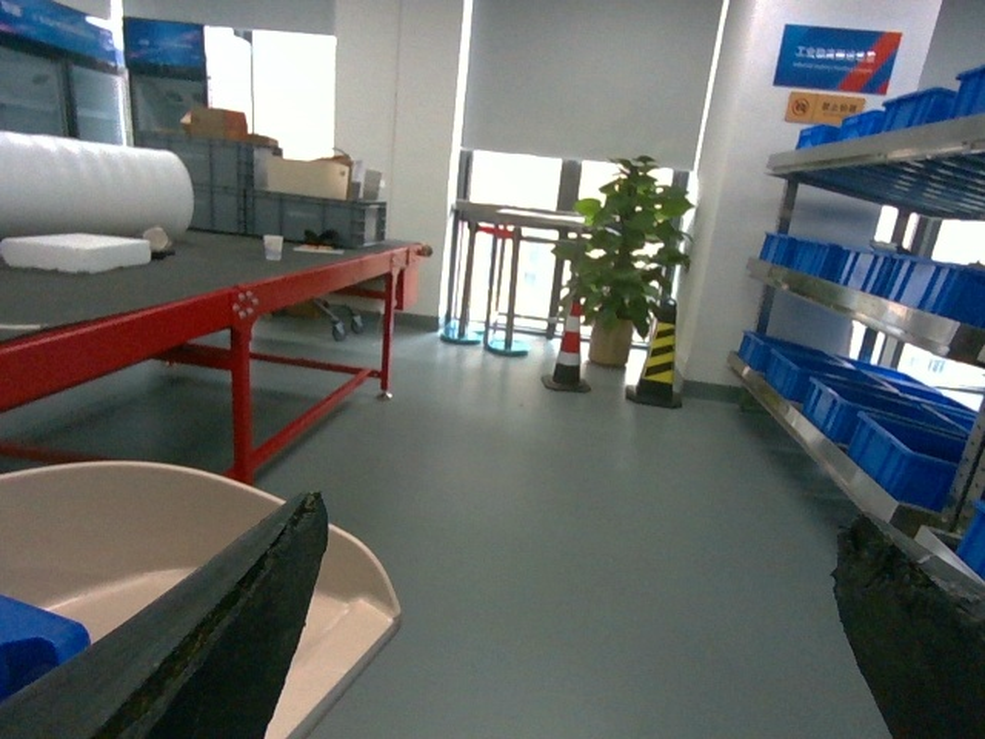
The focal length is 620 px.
[request] What lateral correction lines the TCP up with the tray located at (140,539)? Reply in plain English.
[reply] Roughly 7.1 inches to the left.
[request] In the tool frame, what's the up-or-down component of the offset to the tray located at (140,539) from the tool axis? Reply in plain English.
[reply] Nudge it 5.4 inches down.
[request] depth from camera for the tray located at (140,539)
Reply in plain English.
[reply] Close to 11.2 inches.
